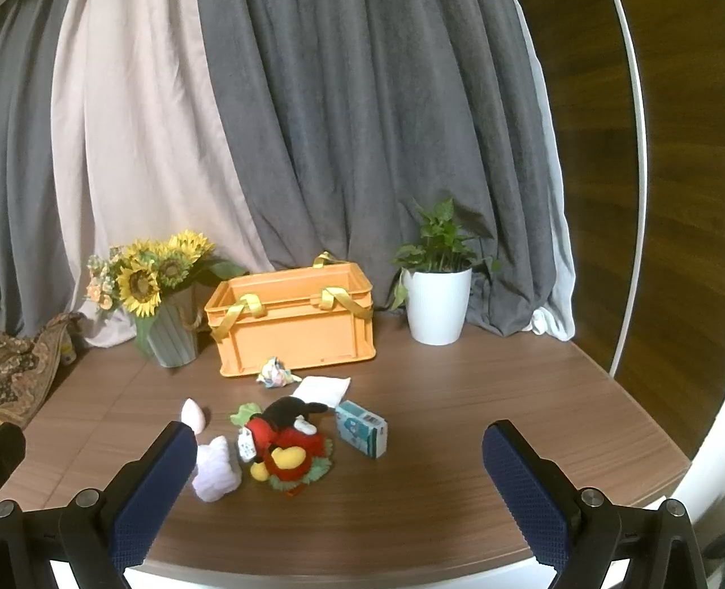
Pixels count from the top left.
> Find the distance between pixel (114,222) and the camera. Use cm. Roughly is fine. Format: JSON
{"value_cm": 63}
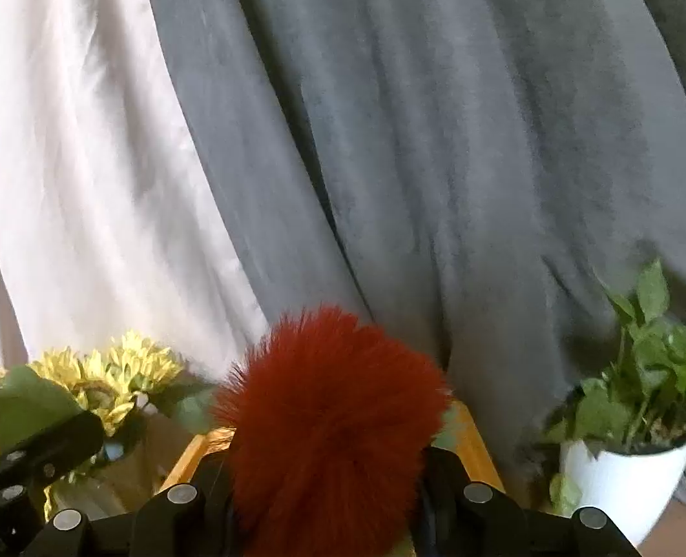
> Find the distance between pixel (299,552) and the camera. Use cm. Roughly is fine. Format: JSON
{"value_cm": 7}
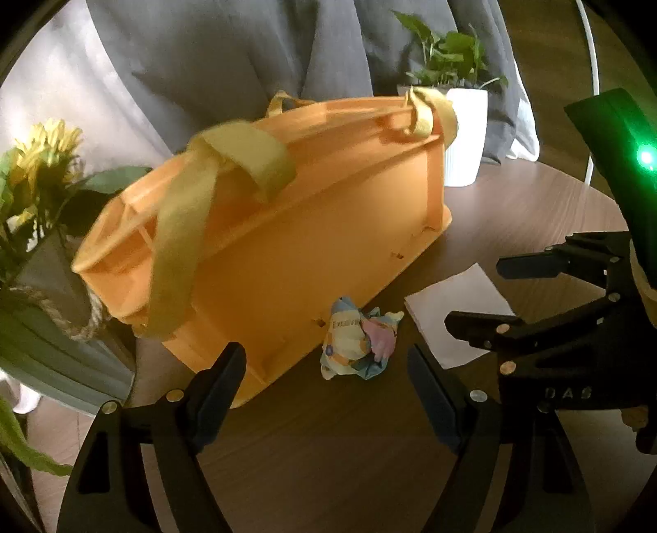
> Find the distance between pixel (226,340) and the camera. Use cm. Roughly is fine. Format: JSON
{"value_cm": 13}
